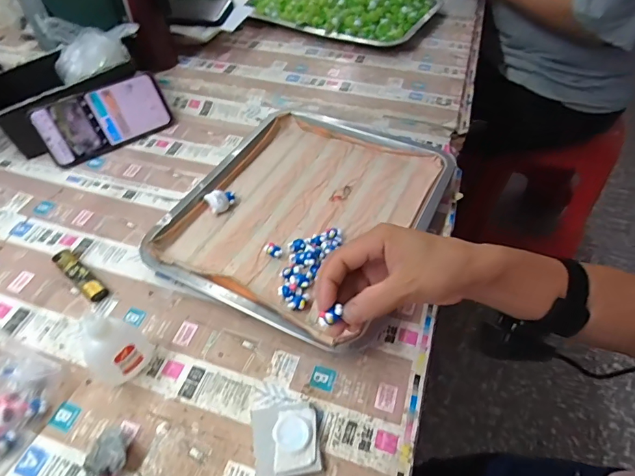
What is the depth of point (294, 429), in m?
0.32
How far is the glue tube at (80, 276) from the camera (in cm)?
43.4
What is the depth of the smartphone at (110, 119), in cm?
56.9
